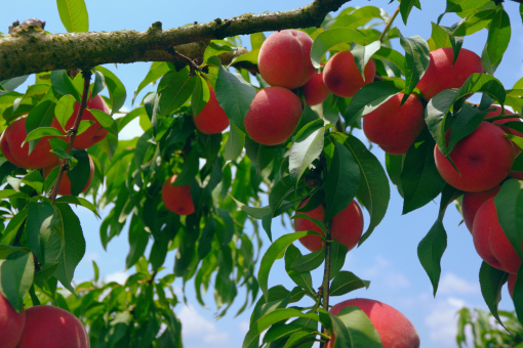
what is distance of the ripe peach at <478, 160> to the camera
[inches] 20.7
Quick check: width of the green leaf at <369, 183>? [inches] 1.3
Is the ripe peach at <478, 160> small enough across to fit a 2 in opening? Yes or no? no
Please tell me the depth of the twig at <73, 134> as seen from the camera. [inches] 23.5
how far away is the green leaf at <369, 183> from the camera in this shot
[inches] 23.7
